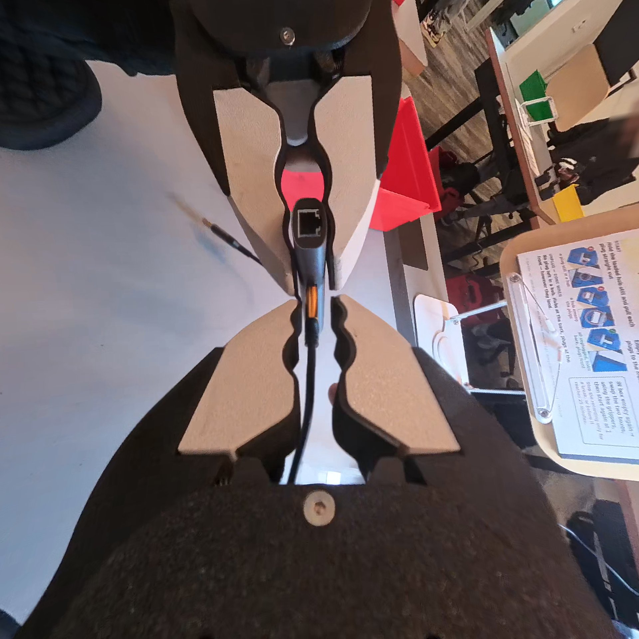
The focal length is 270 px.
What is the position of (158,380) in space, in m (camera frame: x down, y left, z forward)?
(0.056, 0.146, 0.243)

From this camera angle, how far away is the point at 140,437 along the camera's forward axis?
65 millimetres

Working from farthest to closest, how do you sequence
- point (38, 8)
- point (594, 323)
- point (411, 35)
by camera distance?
1. point (411, 35)
2. point (594, 323)
3. point (38, 8)

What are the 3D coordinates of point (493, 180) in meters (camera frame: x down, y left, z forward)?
(-1.758, -2.200, 3.385)

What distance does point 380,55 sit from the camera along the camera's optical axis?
0.370 feet

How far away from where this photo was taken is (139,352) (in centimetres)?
23.9

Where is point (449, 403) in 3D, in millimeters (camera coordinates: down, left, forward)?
(23, -36, 74)

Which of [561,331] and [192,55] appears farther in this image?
[561,331]

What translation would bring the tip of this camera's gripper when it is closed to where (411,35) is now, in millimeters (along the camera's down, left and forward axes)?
(-675, -222, 500)

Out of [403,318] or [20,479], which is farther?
[403,318]

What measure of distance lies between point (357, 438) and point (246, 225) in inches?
4.03

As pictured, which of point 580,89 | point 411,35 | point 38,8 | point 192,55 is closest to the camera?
point 192,55

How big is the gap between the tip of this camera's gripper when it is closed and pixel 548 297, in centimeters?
40.7

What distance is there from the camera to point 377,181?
12.5 cm

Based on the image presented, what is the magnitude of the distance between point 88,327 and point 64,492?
0.12 meters

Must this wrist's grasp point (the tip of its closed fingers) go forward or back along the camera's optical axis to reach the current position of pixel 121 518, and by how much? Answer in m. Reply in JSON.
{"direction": "back", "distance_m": 0.093}

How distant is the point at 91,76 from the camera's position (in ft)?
0.81

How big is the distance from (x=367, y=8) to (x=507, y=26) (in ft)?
21.60

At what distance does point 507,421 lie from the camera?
5.966ft

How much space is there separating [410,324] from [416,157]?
287 millimetres

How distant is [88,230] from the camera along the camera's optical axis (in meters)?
0.24

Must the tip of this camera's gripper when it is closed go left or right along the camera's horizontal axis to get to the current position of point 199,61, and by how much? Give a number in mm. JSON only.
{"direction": "left", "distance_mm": 48}

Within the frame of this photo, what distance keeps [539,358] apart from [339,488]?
1.467 feet

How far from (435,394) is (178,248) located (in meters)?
0.29

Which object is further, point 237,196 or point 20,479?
point 20,479

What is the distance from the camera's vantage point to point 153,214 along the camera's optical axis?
27.0 centimetres

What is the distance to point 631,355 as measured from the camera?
333mm
